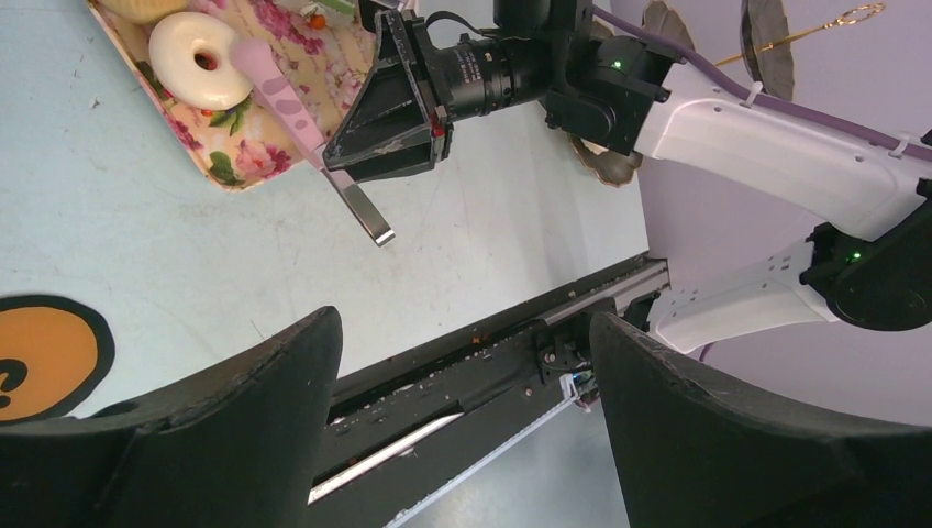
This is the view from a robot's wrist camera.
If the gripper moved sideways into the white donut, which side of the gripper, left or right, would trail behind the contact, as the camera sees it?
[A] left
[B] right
[B]
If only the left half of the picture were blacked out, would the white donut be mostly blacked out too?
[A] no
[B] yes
[B]
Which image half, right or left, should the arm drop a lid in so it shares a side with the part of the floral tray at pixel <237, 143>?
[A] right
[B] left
[B]
